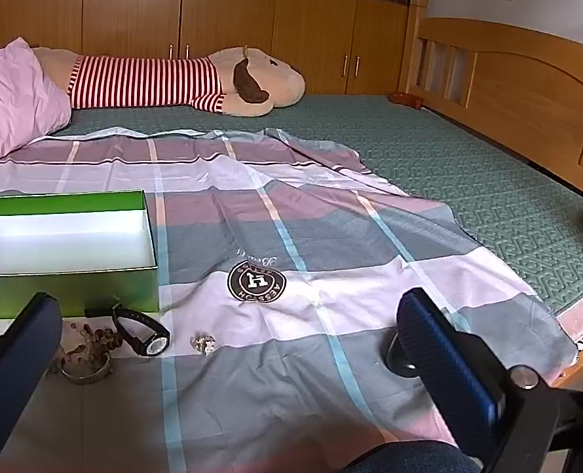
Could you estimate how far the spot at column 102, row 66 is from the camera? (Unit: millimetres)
1137 mm
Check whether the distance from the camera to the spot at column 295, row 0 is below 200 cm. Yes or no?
yes
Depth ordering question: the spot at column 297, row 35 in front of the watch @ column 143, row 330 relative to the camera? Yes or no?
no
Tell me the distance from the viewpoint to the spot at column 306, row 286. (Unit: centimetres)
56.5 cm
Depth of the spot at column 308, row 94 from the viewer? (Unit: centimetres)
161.0 cm
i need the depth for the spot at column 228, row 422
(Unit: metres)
0.363 m
